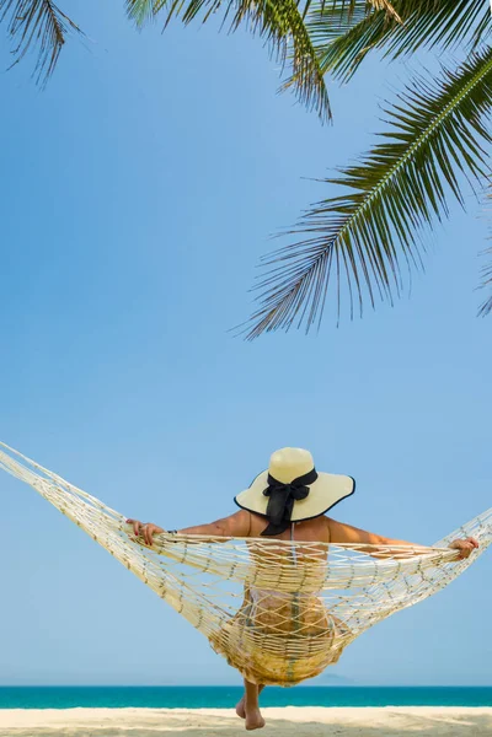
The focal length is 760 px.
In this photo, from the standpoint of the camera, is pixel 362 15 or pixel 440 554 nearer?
pixel 440 554

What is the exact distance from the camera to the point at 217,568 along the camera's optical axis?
7.51 ft

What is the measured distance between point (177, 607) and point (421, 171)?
2.25m

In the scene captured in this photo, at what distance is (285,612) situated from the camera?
2.43 m

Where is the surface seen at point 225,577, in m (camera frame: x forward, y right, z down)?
(2.31, -0.06, 0.63)

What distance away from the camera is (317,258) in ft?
11.3

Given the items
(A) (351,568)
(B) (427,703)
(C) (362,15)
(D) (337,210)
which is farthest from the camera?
(B) (427,703)

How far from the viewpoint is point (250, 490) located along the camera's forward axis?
2.72 meters

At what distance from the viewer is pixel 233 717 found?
6.29 m

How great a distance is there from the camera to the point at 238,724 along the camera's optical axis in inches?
229

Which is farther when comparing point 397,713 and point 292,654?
point 397,713

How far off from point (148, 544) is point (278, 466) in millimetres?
603

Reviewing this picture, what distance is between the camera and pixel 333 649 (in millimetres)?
2504

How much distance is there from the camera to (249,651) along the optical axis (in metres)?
2.47

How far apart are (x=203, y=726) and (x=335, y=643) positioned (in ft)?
11.7

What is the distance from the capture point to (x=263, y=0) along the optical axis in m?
3.23

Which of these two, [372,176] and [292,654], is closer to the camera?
[292,654]

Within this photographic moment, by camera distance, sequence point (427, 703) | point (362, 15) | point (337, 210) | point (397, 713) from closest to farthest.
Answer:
point (337, 210), point (362, 15), point (397, 713), point (427, 703)

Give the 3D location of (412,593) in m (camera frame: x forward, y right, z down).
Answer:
(2.57, 0.56, 0.76)

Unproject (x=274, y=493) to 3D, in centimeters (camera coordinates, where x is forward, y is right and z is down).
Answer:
(263, 10, 43)

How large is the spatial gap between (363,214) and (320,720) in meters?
4.29

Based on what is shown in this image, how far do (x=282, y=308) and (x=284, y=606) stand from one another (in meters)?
1.45

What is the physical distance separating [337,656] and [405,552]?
46 centimetres
